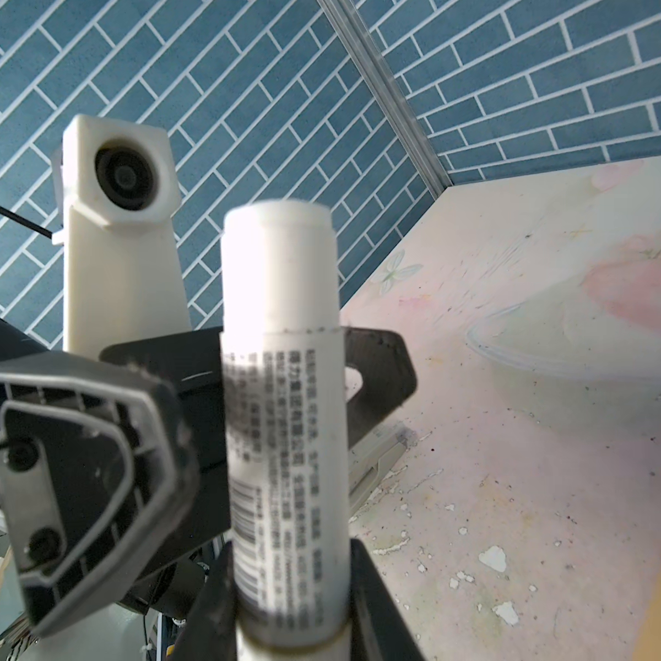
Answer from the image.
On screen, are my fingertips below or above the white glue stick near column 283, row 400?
below
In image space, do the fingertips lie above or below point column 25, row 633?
above
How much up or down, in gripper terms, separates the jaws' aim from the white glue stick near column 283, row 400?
up: 52 millimetres
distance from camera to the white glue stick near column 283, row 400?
61 millimetres
